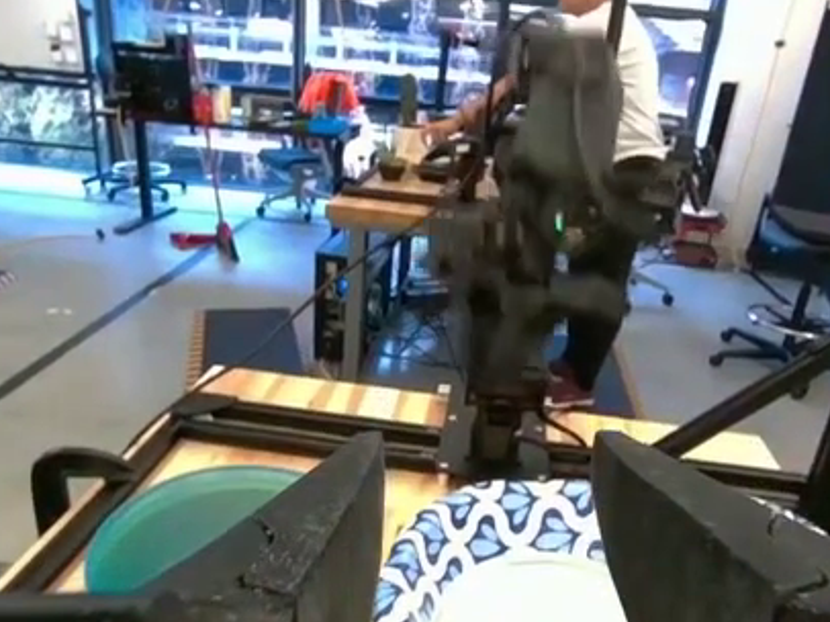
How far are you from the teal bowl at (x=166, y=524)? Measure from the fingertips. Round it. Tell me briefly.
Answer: The distance separating the teal bowl at (x=166, y=524) from the fingertips is 0.27 m.
